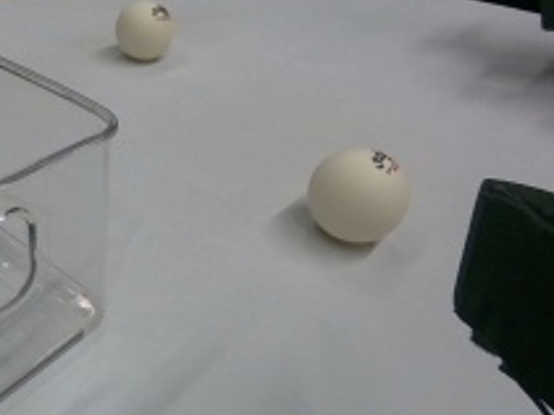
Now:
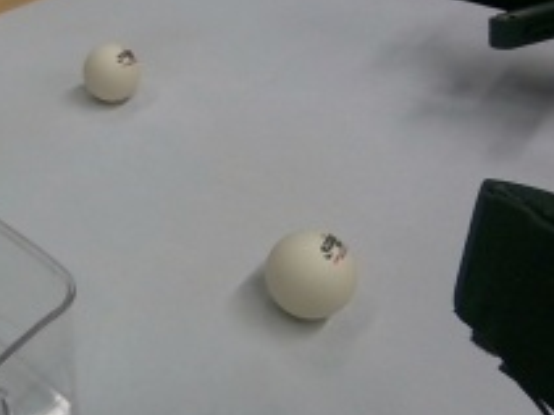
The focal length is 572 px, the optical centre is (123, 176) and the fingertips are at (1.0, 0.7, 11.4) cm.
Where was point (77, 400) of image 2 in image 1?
[102, 302]
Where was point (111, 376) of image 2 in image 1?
[139, 286]
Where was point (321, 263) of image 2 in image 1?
[373, 174]
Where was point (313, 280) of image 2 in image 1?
[364, 193]
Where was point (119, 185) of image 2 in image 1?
[151, 125]
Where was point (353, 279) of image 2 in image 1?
[405, 197]
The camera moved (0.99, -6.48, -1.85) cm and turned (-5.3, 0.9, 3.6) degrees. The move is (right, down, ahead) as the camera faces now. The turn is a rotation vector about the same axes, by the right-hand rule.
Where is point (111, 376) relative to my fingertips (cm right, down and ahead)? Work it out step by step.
In image 1: (139, 286)
Lens distortion: small
Without the rotation = (139, 286) rotated by (5.3, -0.9, -3.6) degrees = (135, 231)
Shift in y = 231 - 376 = -145 px
Pixels from centre = 231 - 176 = 55 px
Depth = (focal length × move down - pixels from centre × move ahead) / shift = (572 × (-6.48) - 55 × (-1.85)) / (-145) = (-3706.56 - (-101.75)) / (-145) = -3604.81 / (-145) = 24.9 cm
Right of the camera = (x - centre x) × depth / focal length = (111 - 123) × 24.9 / 572 = -0.5 cm
Down from the camera = (y - centre y) × depth / focal length = (376 - 176) × 24.9 / 572 = 8.7 cm
Offset = (right, down, depth) - fingertips = (-0.5, 8.7, 24.9) - (1.0, 0.7, 11.4) = (-1.5, 8.0, 13.5) cm
Between the fingers? no
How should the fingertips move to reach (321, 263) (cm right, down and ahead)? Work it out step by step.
In image 1: (373, 174)
Lens distortion: small
Without the rotation = (373, 174) rotated by (5.3, -0.9, -3.6) degrees = (362, 106)
Shift in y = 106 - 263 = -157 px
Pixels from centre = 106 - 176 = -70 px
Depth = (focal length × move down - pixels from centre × move ahead) / shift = (572 × (-6.48) - (-70) × (-1.85)) / (-157) = (-3706.56 - 129.5) / (-157) = -3836.06 / (-157) = 24.4 cm
Right of the camera = (x - centre x) × depth / focal length = (321 - 123) × 24.4 / 572 = 8.4 cm
Down from the camera = (y - centre y) × depth / focal length = (263 - 176) × 24.4 / 572 = 3.7 cm
Offset = (right, down, depth) - fingertips = (8.4, 3.7, 24.4) - (1.0, 0.7, 11.4) = (7.4, 3.0, 13.0) cm
Between the fingers? no
